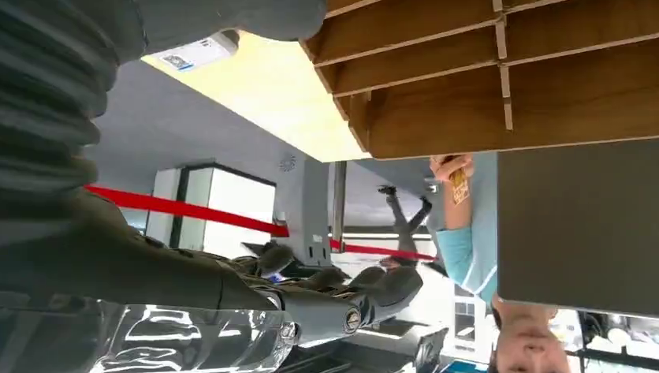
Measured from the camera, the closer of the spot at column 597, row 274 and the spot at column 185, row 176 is the spot at column 597, row 274.
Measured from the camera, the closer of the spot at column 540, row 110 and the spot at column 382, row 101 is the spot at column 540, row 110.
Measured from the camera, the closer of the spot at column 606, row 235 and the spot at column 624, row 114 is the spot at column 624, row 114.
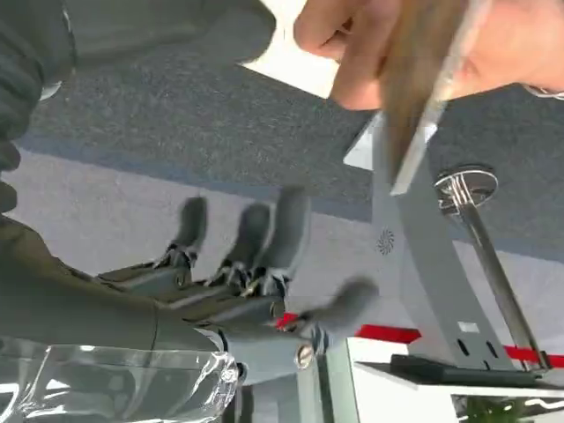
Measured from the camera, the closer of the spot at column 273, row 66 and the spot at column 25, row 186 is the spot at column 273, row 66.
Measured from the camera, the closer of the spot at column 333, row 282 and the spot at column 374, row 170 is the spot at column 374, row 170.
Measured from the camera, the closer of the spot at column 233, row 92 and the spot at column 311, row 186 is the spot at column 233, row 92.
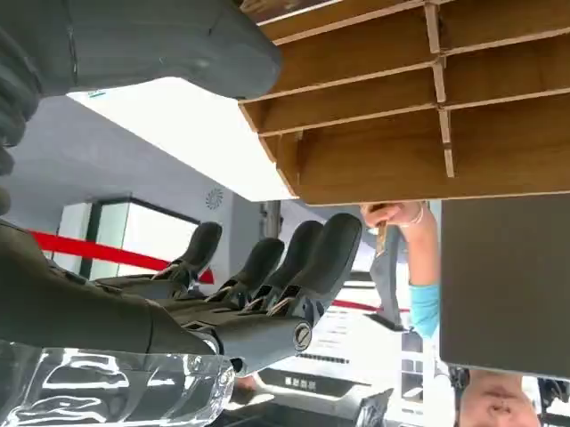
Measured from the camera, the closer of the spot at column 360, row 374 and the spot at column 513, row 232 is the spot at column 513, row 232.
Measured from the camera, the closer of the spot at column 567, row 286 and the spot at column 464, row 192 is the spot at column 464, row 192.
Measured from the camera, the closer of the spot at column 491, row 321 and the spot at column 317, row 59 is the spot at column 317, row 59.
